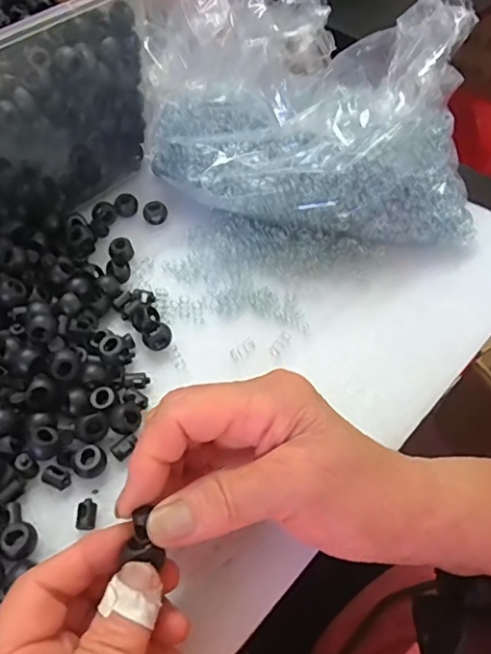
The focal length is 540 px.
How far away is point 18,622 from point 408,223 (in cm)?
31.2

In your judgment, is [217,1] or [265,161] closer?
[265,161]

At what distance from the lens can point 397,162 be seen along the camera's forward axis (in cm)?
34.6

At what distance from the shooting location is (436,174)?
1.170 feet

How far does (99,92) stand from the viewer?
14.18 inches

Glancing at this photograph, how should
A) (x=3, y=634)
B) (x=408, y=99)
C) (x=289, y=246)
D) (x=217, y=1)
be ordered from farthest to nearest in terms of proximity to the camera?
(x=217, y=1)
(x=289, y=246)
(x=408, y=99)
(x=3, y=634)

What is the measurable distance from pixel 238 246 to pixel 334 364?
110 mm

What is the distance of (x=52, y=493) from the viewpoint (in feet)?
0.953

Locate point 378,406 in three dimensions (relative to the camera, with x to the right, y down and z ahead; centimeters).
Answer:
(7.8, 4.6, 31.9)

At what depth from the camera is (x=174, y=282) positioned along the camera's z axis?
0.369 m

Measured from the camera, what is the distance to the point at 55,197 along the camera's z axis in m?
0.388

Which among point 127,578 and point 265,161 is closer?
point 127,578

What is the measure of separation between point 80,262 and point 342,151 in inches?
7.42

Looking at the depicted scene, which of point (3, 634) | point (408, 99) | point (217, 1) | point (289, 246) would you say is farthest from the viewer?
point (217, 1)

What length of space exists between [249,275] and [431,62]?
173mm

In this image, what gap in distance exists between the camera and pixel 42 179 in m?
0.369

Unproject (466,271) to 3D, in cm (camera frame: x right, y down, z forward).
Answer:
(15.3, -3.8, 37.7)

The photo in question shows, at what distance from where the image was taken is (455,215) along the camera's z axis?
0.369 m

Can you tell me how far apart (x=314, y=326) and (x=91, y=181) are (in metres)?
0.201

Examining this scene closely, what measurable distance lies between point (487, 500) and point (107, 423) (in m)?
0.193

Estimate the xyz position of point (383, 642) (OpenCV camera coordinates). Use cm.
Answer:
(9.2, 21.1, 36.9)

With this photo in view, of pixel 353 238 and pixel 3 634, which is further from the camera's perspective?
pixel 353 238

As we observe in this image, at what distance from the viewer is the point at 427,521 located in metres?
0.229
